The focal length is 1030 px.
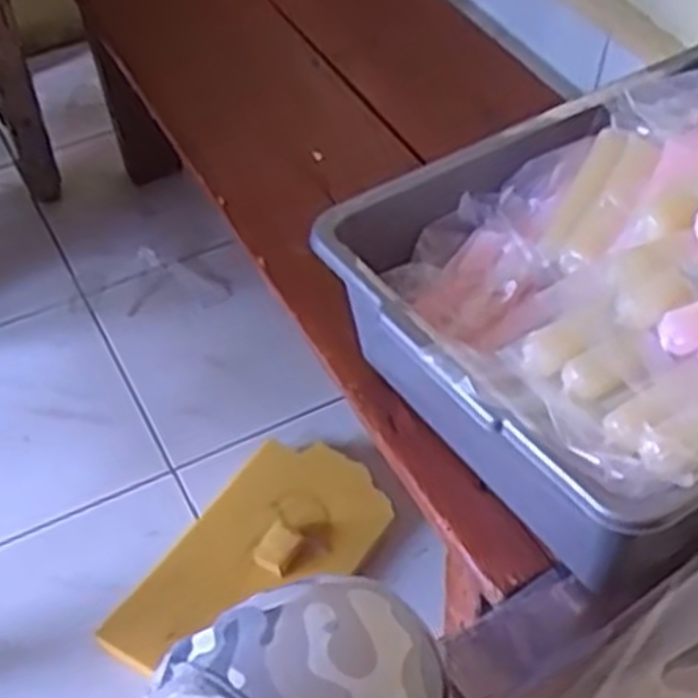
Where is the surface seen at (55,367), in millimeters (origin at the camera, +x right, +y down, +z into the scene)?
(-333, 23, 1199)

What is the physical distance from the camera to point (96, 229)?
137.4 cm

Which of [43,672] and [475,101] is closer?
[43,672]

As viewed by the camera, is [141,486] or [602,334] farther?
[141,486]

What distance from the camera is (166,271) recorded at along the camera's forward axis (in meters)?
1.298

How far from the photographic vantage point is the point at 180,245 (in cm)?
131.2

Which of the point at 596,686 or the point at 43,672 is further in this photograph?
the point at 43,672

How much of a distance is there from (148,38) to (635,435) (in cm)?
88.6

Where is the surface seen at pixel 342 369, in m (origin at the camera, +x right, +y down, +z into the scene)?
(-0.004, 0.016, 0.761)

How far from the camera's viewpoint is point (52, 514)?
3.431ft

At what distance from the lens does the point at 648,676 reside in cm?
56.4

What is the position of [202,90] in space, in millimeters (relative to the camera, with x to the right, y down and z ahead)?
(-161, -287, 1176)

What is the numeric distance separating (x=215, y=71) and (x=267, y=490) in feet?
1.527

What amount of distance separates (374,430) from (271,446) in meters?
0.338

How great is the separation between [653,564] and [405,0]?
2.398 ft

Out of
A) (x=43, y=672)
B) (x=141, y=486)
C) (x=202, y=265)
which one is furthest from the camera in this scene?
(x=202, y=265)

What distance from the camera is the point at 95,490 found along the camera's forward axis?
42.01 inches

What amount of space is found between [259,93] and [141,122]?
0.242 metres

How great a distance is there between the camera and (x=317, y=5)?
1144mm

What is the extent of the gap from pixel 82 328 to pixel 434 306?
67.7 centimetres

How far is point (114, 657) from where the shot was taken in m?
0.913

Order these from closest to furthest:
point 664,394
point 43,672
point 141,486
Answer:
point 664,394 < point 43,672 < point 141,486

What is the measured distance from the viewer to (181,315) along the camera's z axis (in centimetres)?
125.0
